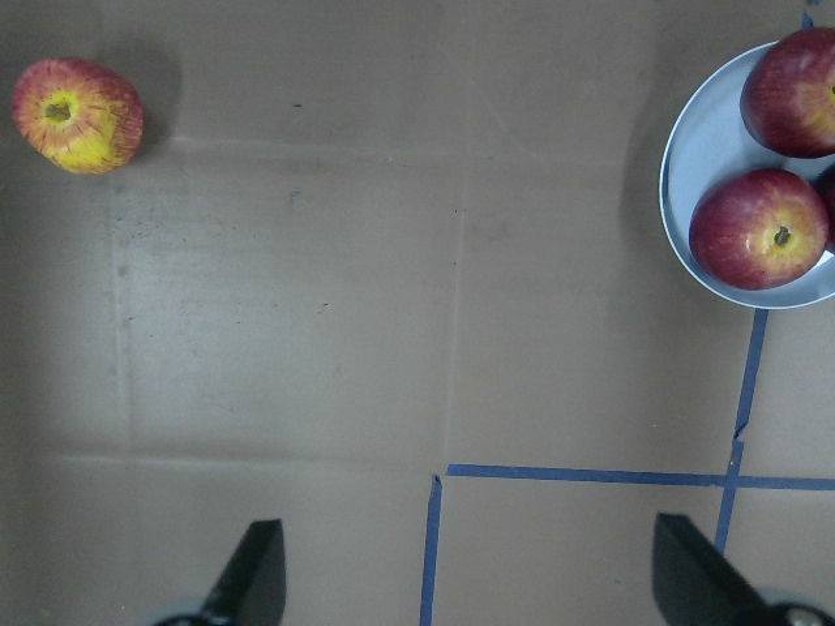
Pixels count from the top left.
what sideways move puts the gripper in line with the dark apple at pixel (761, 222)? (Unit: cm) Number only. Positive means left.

-19.9

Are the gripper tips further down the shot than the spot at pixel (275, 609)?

no

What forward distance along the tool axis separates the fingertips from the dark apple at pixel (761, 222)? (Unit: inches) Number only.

8.8

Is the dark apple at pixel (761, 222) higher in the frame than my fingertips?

yes

